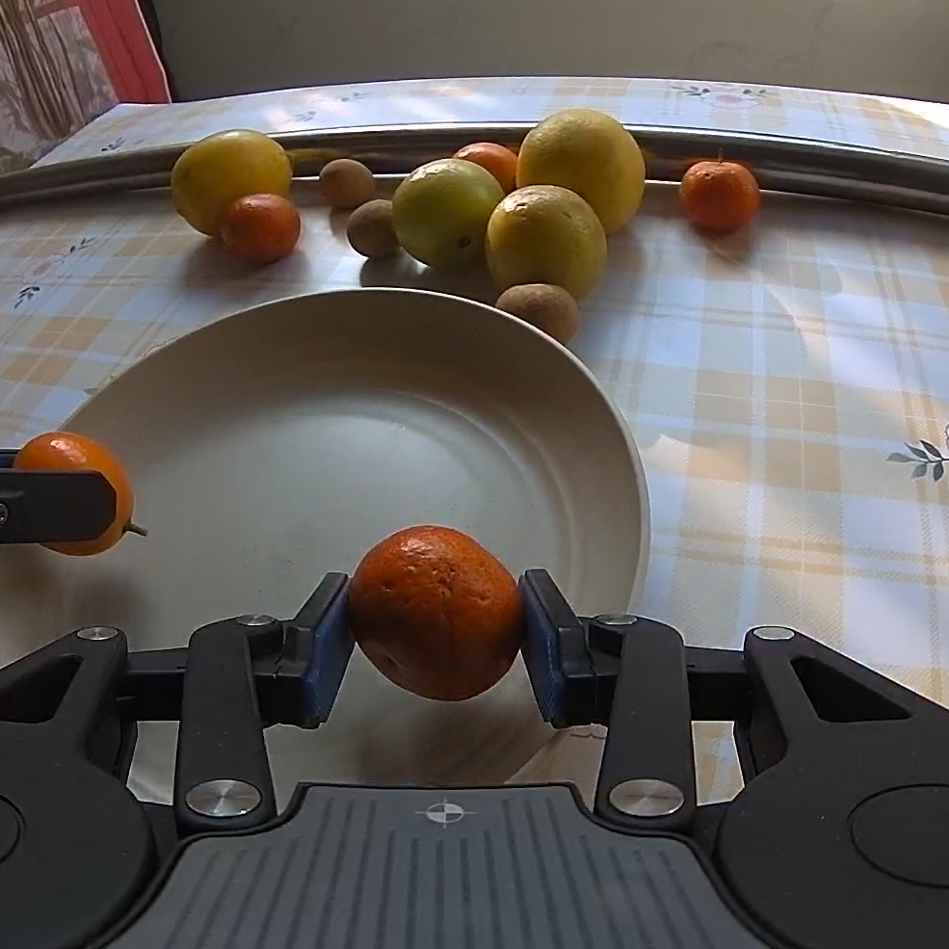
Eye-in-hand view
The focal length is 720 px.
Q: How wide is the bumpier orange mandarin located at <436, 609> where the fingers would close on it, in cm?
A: 3.4 cm
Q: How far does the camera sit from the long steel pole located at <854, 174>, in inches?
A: 11.2 in
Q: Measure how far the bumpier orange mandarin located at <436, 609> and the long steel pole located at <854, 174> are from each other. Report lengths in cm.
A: 29.7 cm
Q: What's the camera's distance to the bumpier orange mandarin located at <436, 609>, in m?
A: 0.121 m
